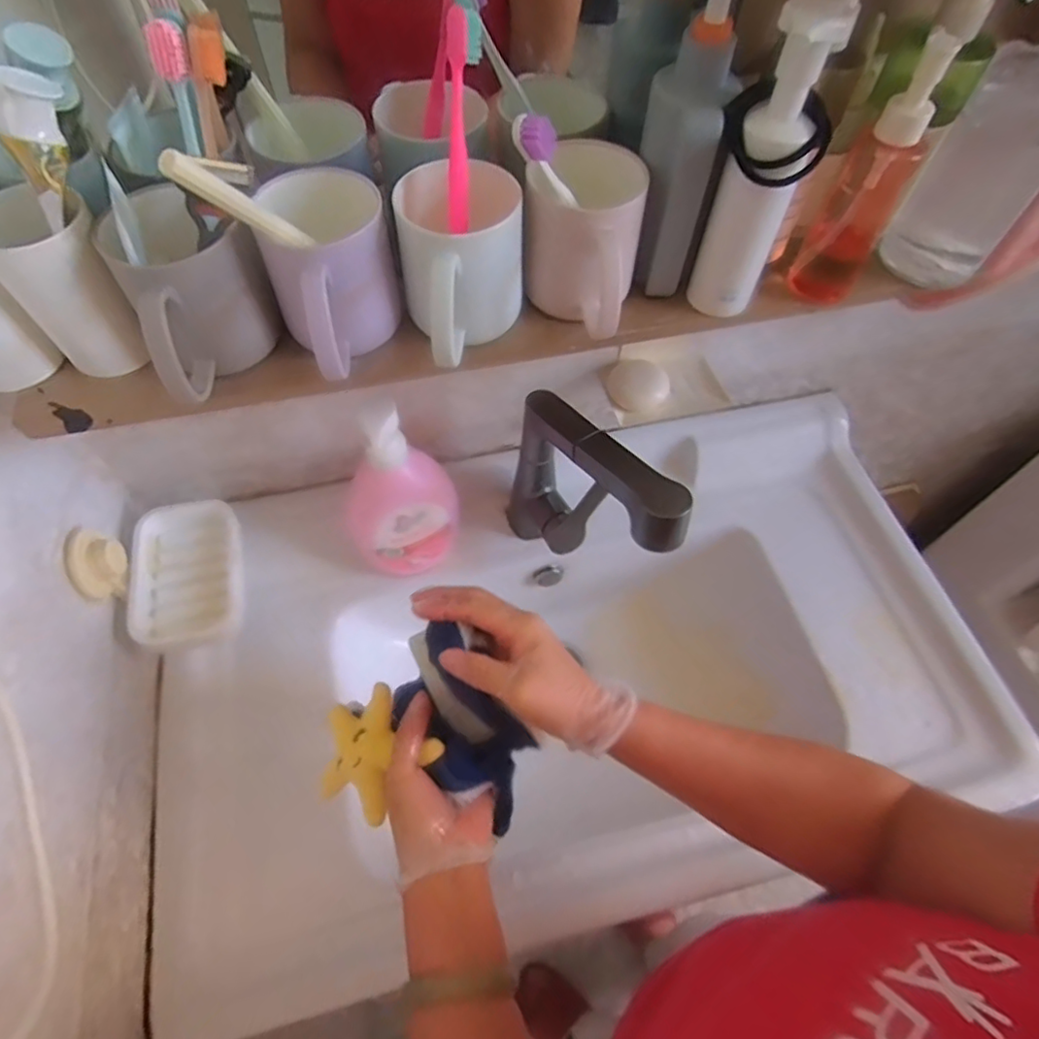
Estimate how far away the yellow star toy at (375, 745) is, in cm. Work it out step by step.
Edge pixels: (392, 710), (322, 793)
Physical span: about 7.8 cm
Span in the image = sqrt((392 - 322)^2 + (793 - 710)^2) = 109 px
Focal length: about 600 px
Distance = focal length * physical span / span in the image = 600 * 7.8 / 109 = 42.9 cm
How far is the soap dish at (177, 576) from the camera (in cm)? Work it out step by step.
Edge pixels: (184, 503), (184, 647)
Physical span: about 13.1 cm
Span in the image = 647 - 503 = 144 px
Distance = focal length * physical span / span in the image = 600 * 13.1 / 144 = 54.6 cm
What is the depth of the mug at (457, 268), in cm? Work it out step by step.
Edge pixels: (445, 160), (452, 367)
Physical span: about 13.5 cm
Span in the image = sqrt((452 - 445)^2 + (367 - 160)^2) = 207 px
Distance = focal length * physical span / span in the image = 600 * 13.5 / 207 = 39.1 cm
